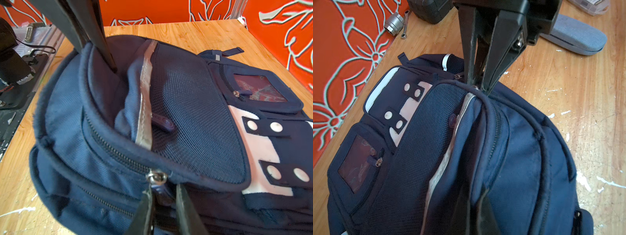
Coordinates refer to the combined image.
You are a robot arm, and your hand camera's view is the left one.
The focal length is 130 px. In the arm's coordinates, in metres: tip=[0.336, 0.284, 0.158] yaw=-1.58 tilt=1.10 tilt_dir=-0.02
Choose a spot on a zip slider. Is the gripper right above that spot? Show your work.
Zip slider: pixel (157, 176)
Spot straight below the gripper: (163, 188)
Error right in the picture ≈ -0.005 m
Error up in the picture ≈ 0.002 m
Picture right, in the arm's axes = (cos(yaw), sin(yaw)) = (cos(-1.58), sin(-1.58)) = (-0.009, -1.000)
Picture up, in the arm's axes = (-sin(yaw), cos(yaw)) = (1.000, -0.009)
Move = error right * picture right + error up * picture up = -0.005 * (-0.009, -1.000) + 0.002 * (1.000, -0.009) = (0.002, 0.005) m
Goal = tip + move = (0.336, 0.284) + (0.002, 0.005) = (0.338, 0.289) m
Distance to move = sqrt(0.002^2 + 0.005^2) = 0.005 m
Lined up (within 0.02 m)? 0.005 < 0.02, so yes
